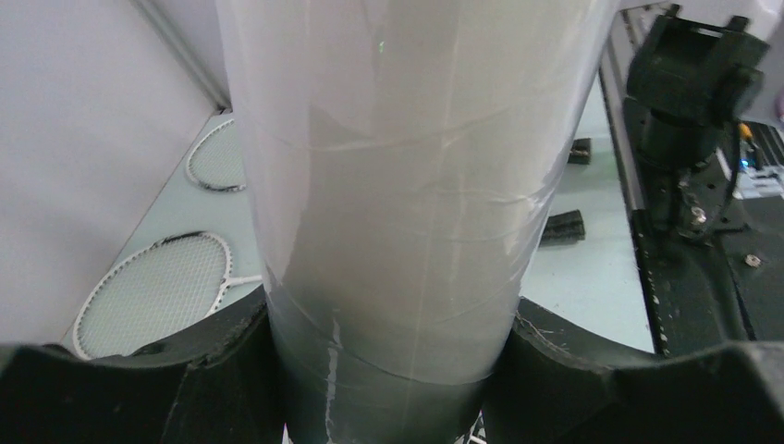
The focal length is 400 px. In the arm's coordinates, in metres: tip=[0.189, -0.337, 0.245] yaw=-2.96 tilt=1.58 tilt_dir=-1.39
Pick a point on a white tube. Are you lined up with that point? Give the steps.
White tube: pixel (410, 99)
Spot straight below the gripper: (481, 419)
Error right in the picture ≈ 0.033 m, after correcting for the viewing angle (in raw pixels, the point is left of the landing spot)
Error up in the picture ≈ -0.036 m, after correcting for the viewing angle (in raw pixels, the point is above the landing spot)
Picture right, in the arm's axes = (cos(yaw), sin(yaw)) = (cos(-2.96), sin(-2.96)) = (-0.984, -0.181)
Picture up, in the arm's axes = (-sin(yaw), cos(yaw)) = (0.181, -0.984)
Move = error right · picture right + error up · picture up = 0.033 · (-0.984, -0.181) + (-0.036) · (0.181, -0.984) = (-0.039, 0.029) m
Goal = tip + move = (0.189, -0.337) + (-0.039, 0.029) = (0.150, -0.308) m
Length of the move = √((-0.039)² + 0.029²) = 0.049 m
Lined up (within 0.02 m)? 0.049 ≥ 0.02, so no
